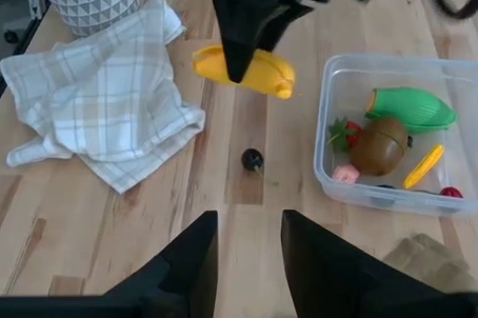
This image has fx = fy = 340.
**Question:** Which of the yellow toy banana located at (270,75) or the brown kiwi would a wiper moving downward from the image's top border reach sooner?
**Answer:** The yellow toy banana.

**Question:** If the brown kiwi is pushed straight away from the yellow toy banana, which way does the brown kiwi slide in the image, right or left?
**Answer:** Right.

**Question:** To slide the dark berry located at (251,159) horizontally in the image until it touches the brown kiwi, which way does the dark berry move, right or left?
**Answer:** Right.

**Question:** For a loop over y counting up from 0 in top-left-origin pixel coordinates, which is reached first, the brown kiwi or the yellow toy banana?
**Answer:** The yellow toy banana.

